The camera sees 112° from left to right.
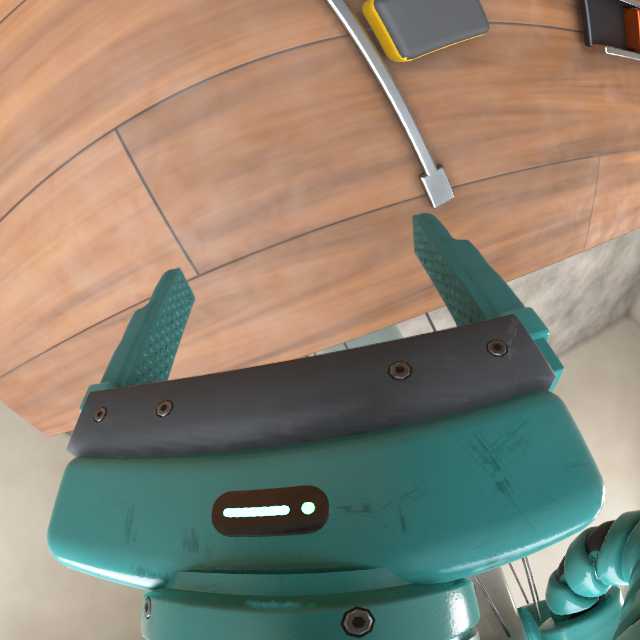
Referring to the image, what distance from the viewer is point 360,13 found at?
149mm

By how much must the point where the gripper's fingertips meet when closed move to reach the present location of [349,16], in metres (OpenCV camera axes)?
(0.030, -0.164, -0.005)

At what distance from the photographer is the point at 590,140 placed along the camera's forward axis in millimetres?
228

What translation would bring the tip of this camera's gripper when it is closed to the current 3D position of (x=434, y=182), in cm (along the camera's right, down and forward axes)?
(10.4, -8.2, 8.8)

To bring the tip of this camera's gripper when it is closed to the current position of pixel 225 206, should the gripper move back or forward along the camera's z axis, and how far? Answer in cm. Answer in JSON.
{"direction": "forward", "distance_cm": 8.0}

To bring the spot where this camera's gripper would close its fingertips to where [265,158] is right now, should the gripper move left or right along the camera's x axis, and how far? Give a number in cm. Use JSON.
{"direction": "left", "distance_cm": 2.7}

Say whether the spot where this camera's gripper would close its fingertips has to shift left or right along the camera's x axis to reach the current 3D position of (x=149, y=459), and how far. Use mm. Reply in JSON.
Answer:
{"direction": "left", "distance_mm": 23}

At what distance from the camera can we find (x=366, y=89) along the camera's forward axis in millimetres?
188

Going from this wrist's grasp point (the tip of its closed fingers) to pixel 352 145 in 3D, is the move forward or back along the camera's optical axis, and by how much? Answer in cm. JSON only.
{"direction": "forward", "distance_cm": 6.6}

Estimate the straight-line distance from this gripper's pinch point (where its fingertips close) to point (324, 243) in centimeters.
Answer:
12.4

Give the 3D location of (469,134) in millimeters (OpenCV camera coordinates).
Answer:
(123, -152, 220)

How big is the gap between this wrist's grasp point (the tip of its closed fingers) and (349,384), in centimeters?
9.9

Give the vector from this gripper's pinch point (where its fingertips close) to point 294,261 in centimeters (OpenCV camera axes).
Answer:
(-1.0, -2.0, 12.4)

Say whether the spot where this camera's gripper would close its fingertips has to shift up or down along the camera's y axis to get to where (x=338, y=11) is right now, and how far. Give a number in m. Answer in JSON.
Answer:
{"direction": "up", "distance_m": 0.165}

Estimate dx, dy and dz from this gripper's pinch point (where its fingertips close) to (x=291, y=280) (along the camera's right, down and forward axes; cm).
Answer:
(-1.4, -0.5, 13.7)

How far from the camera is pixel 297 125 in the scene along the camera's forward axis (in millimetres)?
199

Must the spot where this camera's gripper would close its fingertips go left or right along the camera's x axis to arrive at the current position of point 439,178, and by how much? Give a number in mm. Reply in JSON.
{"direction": "right", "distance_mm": 108}

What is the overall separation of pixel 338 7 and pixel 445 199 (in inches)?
6.83
